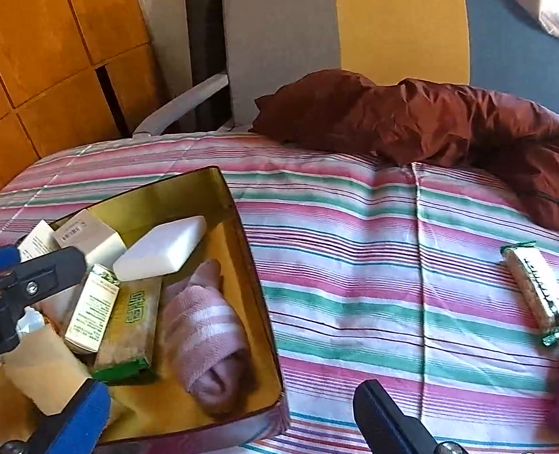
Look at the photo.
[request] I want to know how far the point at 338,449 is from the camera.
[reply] ~16.4 cm
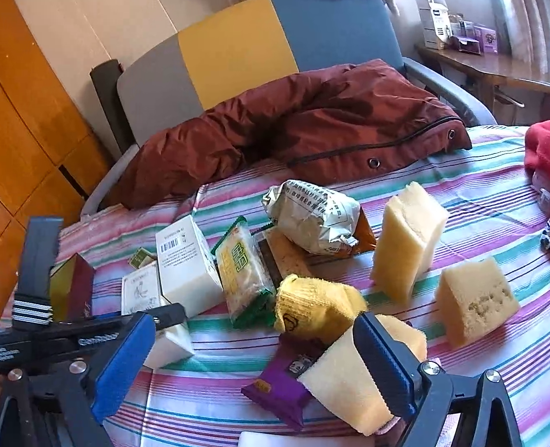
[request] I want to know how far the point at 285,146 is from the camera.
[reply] ~35.9 cm
